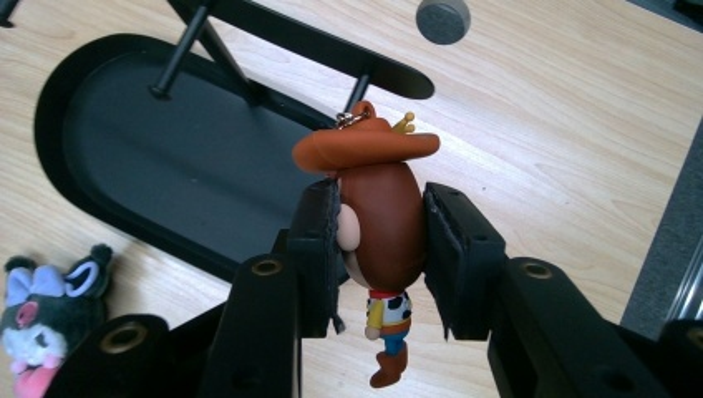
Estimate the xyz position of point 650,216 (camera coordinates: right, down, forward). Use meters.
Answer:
(0.265, 0.016, 0.316)

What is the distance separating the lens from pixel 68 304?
0.266m

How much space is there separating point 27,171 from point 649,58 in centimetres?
56.4

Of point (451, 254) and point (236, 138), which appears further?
point (236, 138)

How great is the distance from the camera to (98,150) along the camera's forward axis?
314 mm

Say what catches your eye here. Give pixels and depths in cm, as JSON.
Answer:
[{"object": "black oval stand", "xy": [125, 156], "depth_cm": 31.4}]

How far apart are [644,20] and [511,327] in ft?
1.296

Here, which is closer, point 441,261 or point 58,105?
point 441,261

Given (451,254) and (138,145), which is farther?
(138,145)

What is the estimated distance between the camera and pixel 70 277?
274 millimetres

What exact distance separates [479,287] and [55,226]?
371mm

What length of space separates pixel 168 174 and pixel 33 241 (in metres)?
0.131

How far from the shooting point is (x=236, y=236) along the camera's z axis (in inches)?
12.25

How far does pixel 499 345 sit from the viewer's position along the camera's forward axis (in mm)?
72

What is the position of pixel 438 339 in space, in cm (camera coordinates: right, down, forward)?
(7.5, 12.1, 30.9)

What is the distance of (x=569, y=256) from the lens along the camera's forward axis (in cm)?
31.4

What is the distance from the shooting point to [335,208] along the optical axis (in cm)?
9.2

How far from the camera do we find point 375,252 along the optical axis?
9.3 cm
